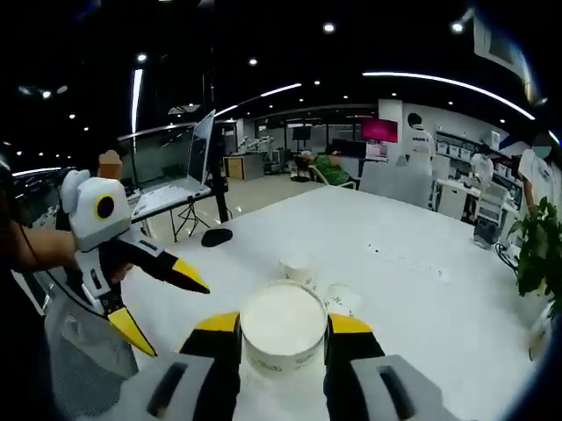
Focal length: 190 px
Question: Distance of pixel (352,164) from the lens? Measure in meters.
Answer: 3.981 metres.

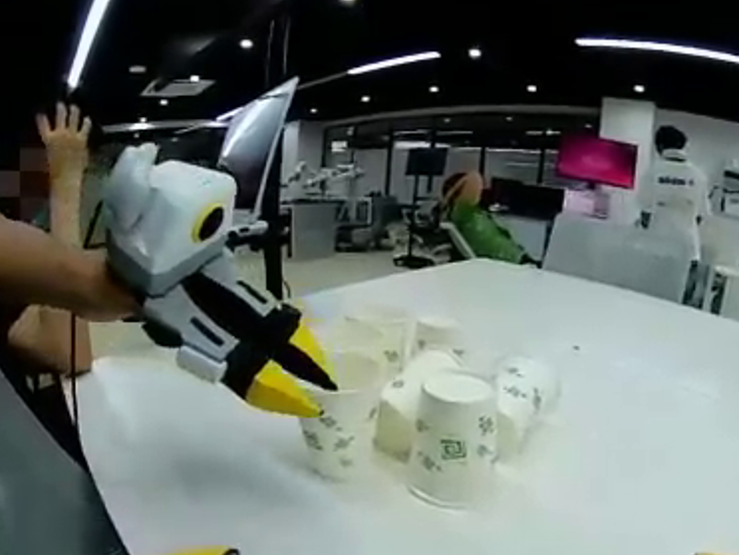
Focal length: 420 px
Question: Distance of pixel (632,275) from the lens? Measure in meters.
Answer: 1.022 metres.

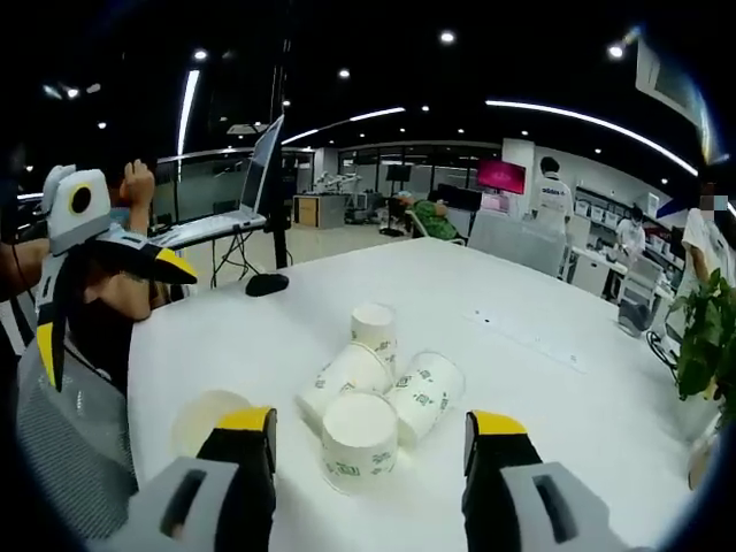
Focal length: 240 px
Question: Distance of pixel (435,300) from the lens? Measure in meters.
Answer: 0.528 metres.

